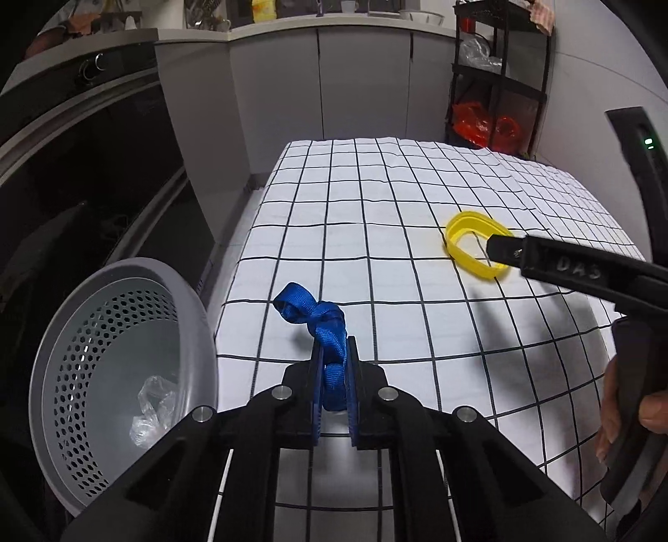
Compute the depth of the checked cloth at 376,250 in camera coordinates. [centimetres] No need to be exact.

23cm.

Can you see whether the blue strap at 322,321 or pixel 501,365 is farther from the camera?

Pixel 501,365.

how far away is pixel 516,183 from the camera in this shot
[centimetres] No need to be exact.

32cm.

